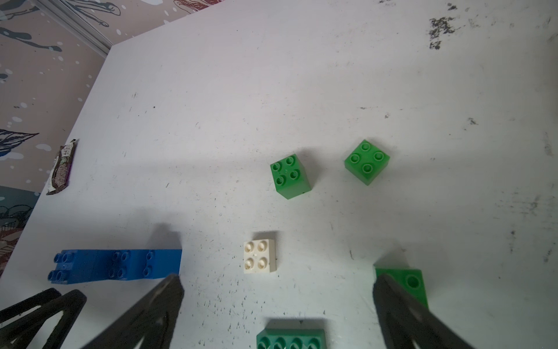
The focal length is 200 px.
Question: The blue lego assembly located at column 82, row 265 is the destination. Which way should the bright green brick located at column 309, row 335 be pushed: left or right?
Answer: left

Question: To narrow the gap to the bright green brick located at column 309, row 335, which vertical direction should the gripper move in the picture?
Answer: down

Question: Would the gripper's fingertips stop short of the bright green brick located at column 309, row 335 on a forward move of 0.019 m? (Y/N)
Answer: Y

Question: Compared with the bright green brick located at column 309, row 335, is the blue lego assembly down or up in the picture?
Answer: up

